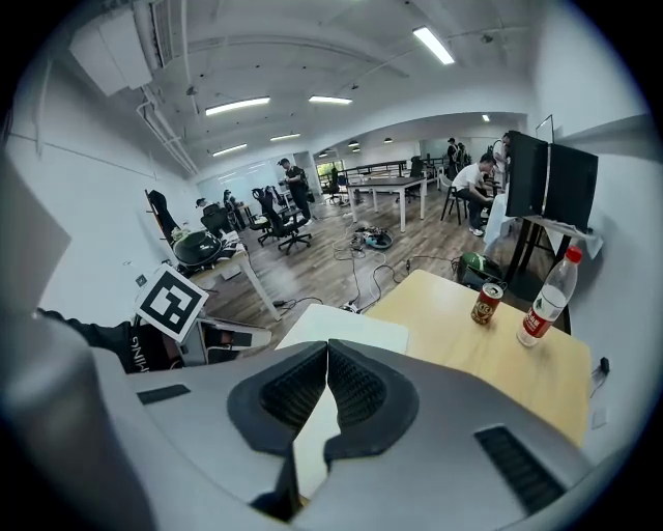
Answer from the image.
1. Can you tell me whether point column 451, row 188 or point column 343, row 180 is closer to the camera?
point column 451, row 188
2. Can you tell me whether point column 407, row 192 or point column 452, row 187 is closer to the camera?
point column 452, row 187
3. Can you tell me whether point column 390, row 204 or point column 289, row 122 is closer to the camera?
point column 390, row 204
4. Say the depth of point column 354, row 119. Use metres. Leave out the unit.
3.95
